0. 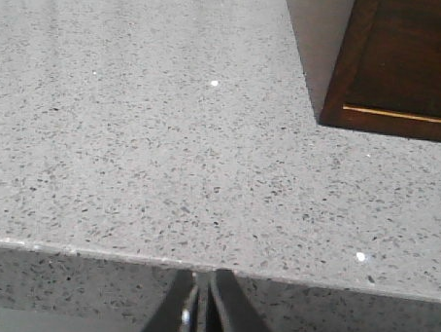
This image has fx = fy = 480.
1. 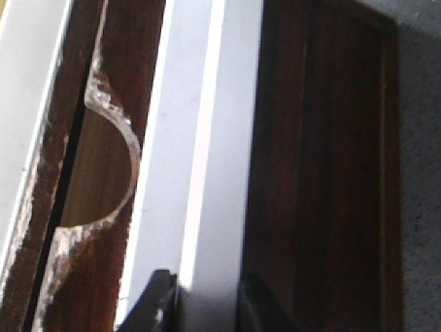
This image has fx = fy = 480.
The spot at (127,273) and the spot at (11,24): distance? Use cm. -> around 15.4 centimetres
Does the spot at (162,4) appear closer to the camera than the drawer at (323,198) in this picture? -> yes
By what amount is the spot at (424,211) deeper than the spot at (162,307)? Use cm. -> around 18.8 centimetres
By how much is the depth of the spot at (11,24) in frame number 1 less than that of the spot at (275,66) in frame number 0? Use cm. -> 13.0 centimetres
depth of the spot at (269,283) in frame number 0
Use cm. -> around 19.1 centimetres
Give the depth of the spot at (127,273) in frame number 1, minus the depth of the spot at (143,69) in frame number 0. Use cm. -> -19.3 centimetres
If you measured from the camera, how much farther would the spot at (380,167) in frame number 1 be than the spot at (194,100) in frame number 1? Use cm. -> around 13.8 centimetres
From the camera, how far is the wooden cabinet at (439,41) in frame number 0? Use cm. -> around 25.9 centimetres
